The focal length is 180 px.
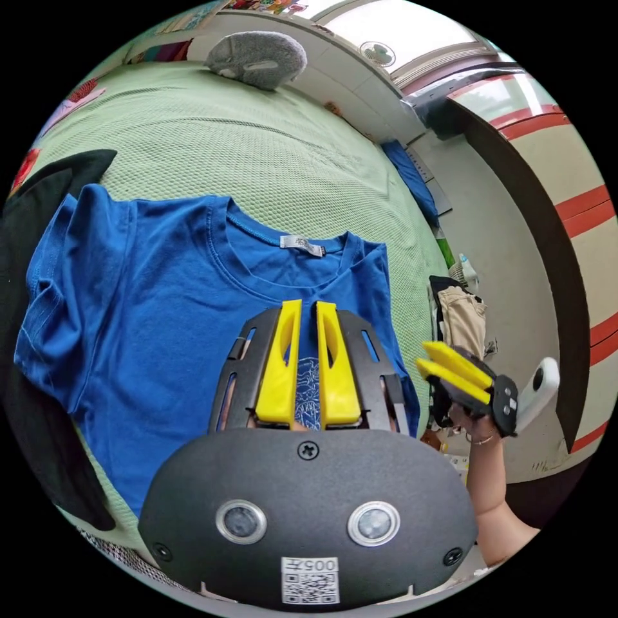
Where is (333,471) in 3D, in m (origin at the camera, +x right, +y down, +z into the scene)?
(0.007, 0.047, 0.042)

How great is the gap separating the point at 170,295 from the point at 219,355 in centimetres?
7.7

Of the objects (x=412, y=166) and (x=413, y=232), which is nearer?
(x=413, y=232)

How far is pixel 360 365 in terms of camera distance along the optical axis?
0.081 meters

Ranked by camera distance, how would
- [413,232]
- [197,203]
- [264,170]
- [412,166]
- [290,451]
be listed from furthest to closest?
[412,166]
[413,232]
[264,170]
[197,203]
[290,451]

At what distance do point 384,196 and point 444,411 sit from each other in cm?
71.0

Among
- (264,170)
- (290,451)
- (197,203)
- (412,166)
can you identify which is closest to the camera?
(290,451)

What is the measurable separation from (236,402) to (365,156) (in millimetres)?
1034

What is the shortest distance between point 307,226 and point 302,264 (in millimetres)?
74

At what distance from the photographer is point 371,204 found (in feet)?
1.439

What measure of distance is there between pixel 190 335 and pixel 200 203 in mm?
147

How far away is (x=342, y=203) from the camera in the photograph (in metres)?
0.352

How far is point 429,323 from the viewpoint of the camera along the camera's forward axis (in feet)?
1.536

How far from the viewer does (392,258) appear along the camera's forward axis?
1.361 ft

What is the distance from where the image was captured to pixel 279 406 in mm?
65

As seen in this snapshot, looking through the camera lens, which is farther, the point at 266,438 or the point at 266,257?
the point at 266,257

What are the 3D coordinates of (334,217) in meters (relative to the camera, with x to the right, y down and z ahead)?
(0.045, -0.186, 0.320)

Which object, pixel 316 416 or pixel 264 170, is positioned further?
pixel 264 170

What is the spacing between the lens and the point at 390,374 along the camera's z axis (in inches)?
3.02

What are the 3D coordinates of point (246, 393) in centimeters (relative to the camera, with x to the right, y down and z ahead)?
(-2.7, 3.3, 6.8)

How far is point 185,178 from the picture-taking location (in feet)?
0.532

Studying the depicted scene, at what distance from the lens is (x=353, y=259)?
0.304m

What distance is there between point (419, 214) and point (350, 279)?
96.4 centimetres
